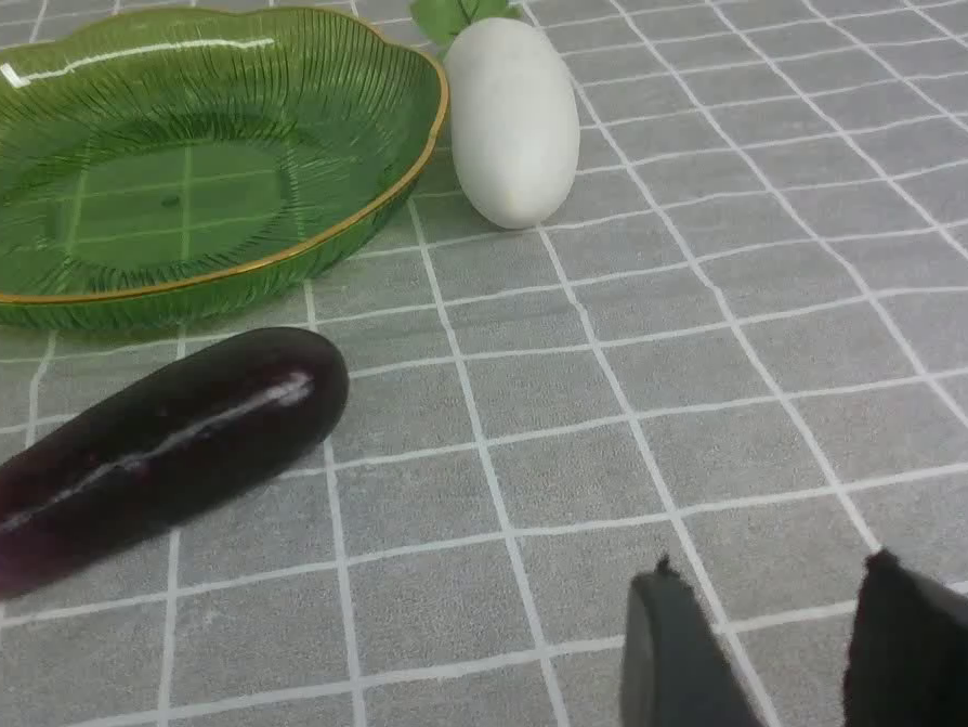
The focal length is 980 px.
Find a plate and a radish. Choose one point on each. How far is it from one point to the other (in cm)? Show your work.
Plate: at (138, 169), depth ≈ 46.7 cm
Radish: at (513, 112), depth ≈ 37.7 cm
Gap across the image ≈ 16.7 cm
Depth gap = 46.7 - 37.7 = 9.0 cm
Total distance = sqrt(gap across the image^2 + depth gap^2) = sqrt(16.7^2 + 9.0^2) = 19.0 cm
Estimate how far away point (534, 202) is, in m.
0.38
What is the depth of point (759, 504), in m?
0.28
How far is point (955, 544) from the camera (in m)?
0.27
